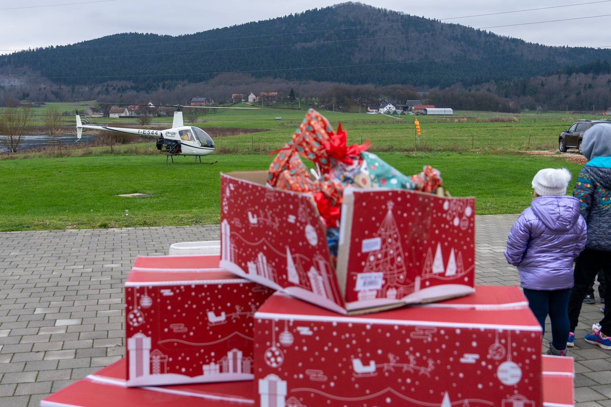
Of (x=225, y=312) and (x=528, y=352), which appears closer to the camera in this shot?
(x=528, y=352)

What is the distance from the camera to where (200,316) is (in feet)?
8.96

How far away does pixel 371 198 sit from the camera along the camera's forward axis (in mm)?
2198

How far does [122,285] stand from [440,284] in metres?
5.50

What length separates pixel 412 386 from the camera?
2.20 m

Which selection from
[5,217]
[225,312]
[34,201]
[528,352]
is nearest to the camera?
[528,352]

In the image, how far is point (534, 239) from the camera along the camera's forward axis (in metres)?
4.25

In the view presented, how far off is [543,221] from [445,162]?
22605mm

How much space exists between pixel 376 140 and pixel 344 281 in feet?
137

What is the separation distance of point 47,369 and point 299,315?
318cm

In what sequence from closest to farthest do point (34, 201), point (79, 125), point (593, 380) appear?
point (593, 380)
point (34, 201)
point (79, 125)

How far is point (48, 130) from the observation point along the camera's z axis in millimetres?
62445

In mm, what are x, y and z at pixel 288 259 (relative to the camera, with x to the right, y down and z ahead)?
(-68, 234, 2428)

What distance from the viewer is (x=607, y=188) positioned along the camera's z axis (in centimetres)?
472

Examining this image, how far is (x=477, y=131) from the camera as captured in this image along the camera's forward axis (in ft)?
187

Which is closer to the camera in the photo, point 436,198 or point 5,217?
point 436,198

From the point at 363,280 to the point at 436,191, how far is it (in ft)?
1.90

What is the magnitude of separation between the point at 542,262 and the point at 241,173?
2.45 m

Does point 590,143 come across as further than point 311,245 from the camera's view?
Yes

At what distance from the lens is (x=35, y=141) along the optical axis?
191ft

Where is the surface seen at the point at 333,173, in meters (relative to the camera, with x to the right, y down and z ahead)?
(0.12, -0.13, 2.58)

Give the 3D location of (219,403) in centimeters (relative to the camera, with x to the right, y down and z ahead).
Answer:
(-38, 89, 263)

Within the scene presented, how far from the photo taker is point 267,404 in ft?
7.52
